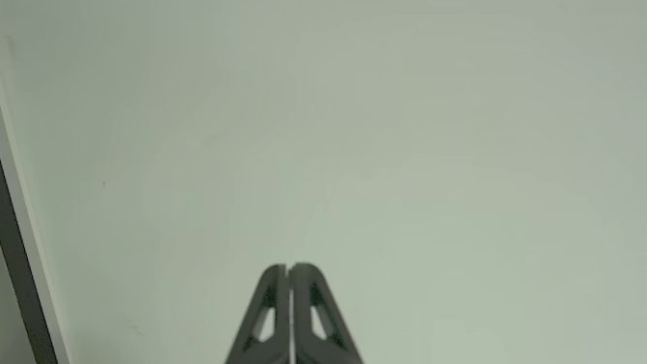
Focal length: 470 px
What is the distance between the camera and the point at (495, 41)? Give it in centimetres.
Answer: Approximately 68.3 centimeters.
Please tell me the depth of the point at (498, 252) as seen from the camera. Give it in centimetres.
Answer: Approximately 80.4 centimeters.
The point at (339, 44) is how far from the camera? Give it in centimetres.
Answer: Approximately 67.4 centimeters.
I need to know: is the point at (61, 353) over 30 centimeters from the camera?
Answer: Yes.
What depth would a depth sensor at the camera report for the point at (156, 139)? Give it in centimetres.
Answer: Approximately 70.6 centimeters.
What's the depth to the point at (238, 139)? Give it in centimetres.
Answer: Approximately 71.3 centimeters.
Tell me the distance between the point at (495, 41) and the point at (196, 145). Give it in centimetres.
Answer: Approximately 44.5 centimeters.
